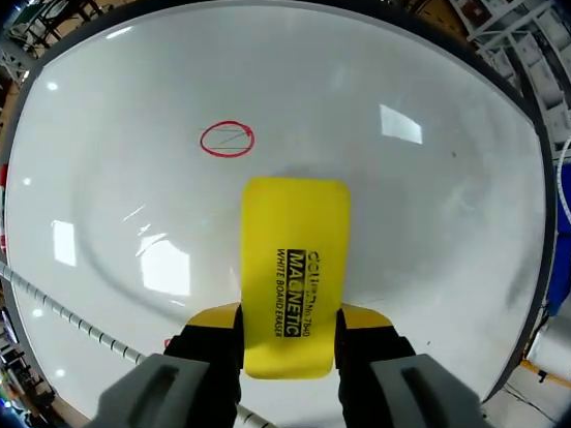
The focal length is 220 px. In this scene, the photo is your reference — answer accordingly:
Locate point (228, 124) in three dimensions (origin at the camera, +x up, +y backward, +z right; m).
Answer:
(0.058, -0.131, -0.038)

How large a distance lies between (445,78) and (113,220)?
0.32 meters

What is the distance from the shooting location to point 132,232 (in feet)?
0.41

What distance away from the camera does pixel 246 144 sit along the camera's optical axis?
0.13 metres

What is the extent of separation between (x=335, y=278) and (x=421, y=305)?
111mm

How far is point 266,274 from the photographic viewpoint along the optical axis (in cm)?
9.2

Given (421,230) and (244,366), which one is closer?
(244,366)

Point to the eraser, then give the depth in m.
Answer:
(296, 270), 0.093 m

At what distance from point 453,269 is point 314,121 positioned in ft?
0.56

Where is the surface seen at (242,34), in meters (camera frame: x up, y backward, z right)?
(0.145, -0.130, -0.036)

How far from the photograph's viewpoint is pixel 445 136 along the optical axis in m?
0.14

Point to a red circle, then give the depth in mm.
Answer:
[229, 141], 131 mm

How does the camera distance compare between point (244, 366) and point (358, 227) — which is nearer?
point (244, 366)

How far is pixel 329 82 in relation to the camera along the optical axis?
0.14 meters

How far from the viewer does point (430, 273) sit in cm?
14.3

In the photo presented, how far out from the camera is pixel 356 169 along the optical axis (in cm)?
13.7

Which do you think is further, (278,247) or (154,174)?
(154,174)

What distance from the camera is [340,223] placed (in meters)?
0.10

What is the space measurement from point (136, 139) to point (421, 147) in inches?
8.53
